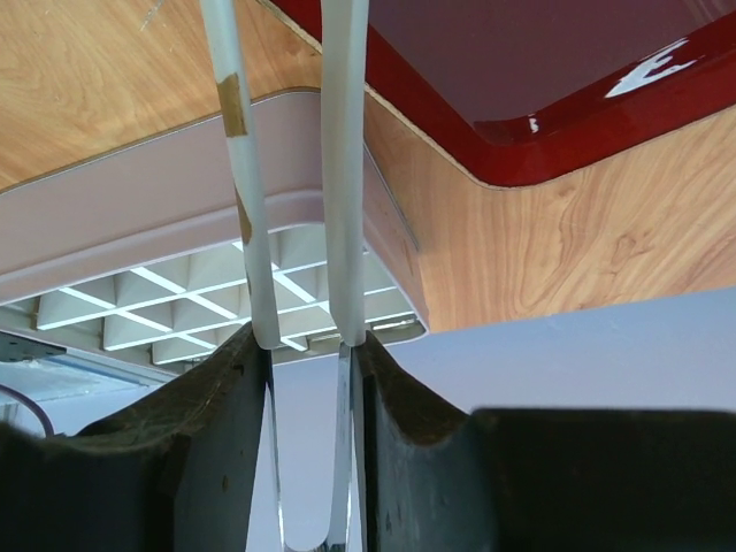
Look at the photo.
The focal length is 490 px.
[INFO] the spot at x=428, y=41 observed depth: 6.6 inches
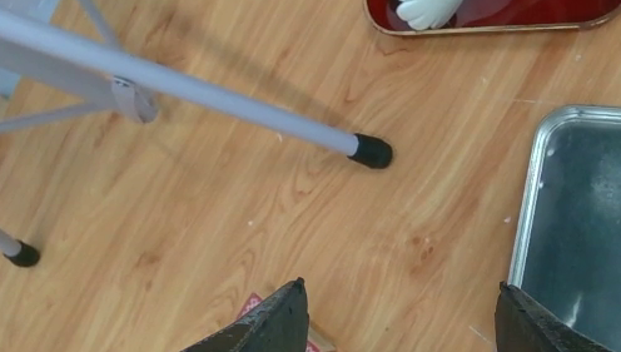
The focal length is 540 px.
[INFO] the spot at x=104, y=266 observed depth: 18.3 inches
